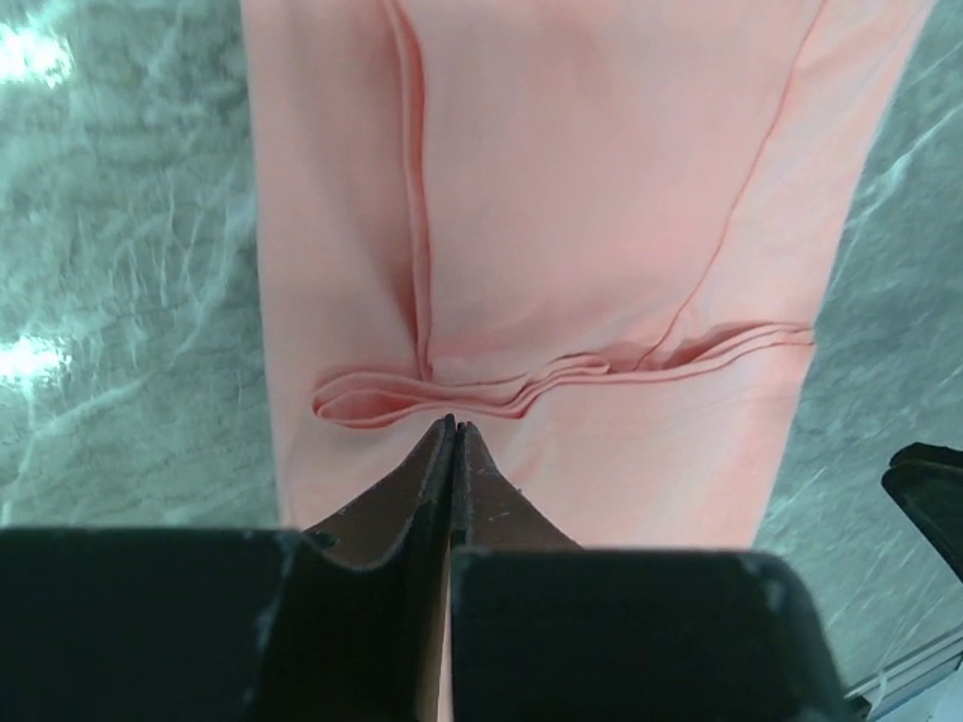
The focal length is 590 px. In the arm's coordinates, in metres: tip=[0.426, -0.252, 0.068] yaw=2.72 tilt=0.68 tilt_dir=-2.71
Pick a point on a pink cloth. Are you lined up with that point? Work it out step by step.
Pink cloth: pixel (552, 218)
Where the gripper would land if lowered straight down: (395, 373)
Error right in the picture ≈ 0.057 m
Error up in the picture ≈ 0.045 m
Picture right, in the arm's axes = (cos(yaw), sin(yaw)) = (cos(2.72), sin(2.72)) = (-0.912, 0.409)
Picture up, in the arm's axes = (-sin(yaw), cos(yaw)) = (-0.409, -0.912)
Move = error right × picture right + error up × picture up = 0.057 × (-0.912, 0.409) + 0.045 × (-0.409, -0.912) = (-0.070, -0.018) m
Goal = tip + move = (0.426, -0.252) + (-0.070, -0.018) = (0.356, -0.270) m
Distance to move = √((-0.070)² + (-0.018)²) = 0.072 m
Lined up (within 0.02 m)? 0.072 ≥ 0.02, so no
